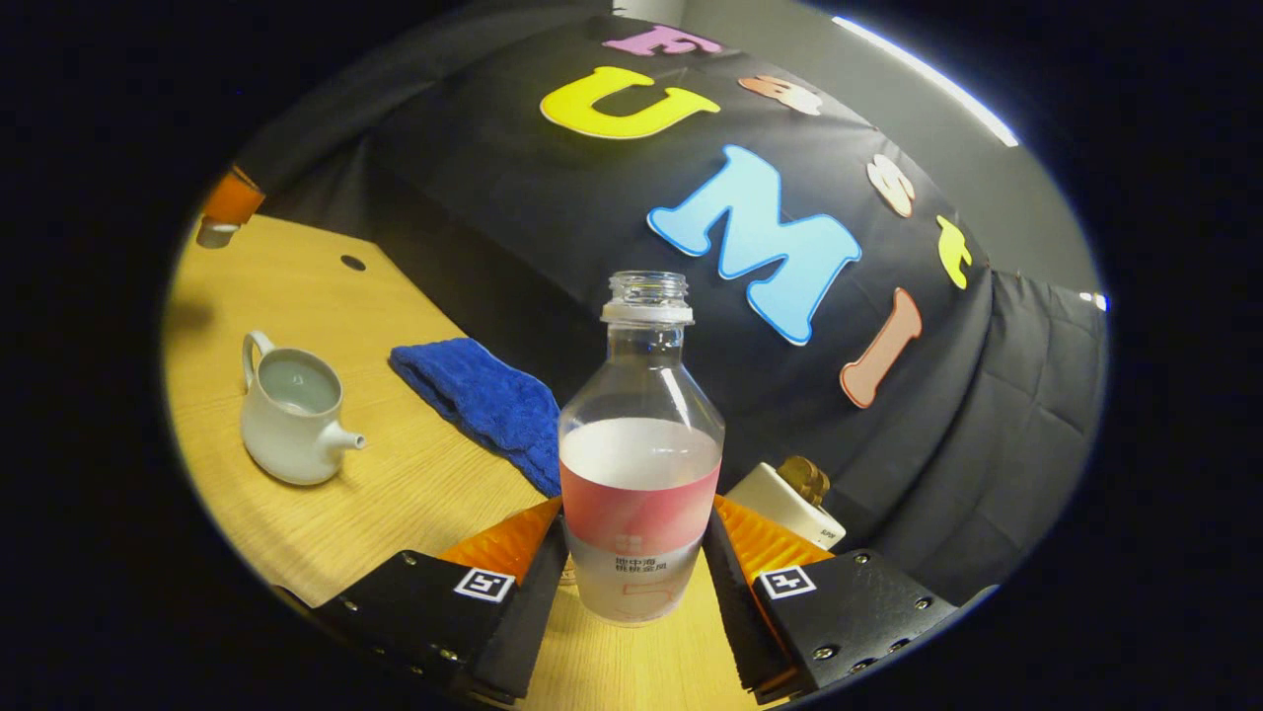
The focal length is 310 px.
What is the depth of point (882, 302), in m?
0.506
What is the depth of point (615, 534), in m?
0.086
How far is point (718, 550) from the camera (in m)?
0.088
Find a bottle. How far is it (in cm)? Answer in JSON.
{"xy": [642, 423], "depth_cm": 8.8}
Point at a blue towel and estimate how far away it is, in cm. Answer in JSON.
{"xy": [488, 398], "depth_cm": 32.8}
